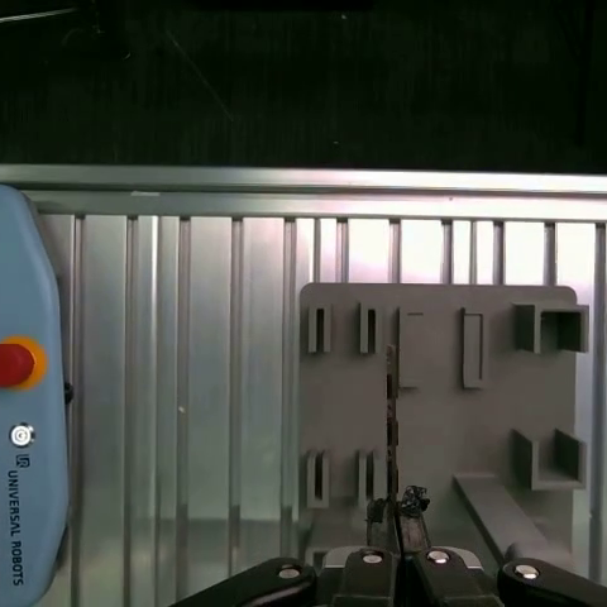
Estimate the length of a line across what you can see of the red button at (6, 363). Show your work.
Physical size ≈ 2.8 cm
Edges: (6, 344), (6, 387)
Size in pixels = 387 - 344 = 43 px
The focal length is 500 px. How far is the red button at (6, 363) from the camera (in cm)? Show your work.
Depth = focal length × physical size / size in pixels = 500 × 2.8 / 43 = 32.6 cm
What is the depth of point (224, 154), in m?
1.167
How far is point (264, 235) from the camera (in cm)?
37.6
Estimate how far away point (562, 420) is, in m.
0.376
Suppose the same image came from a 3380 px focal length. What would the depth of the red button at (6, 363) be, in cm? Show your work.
Depth = focal length × physical size / size in pixels = 3380 × 2.8 / 43 = 220.1 cm
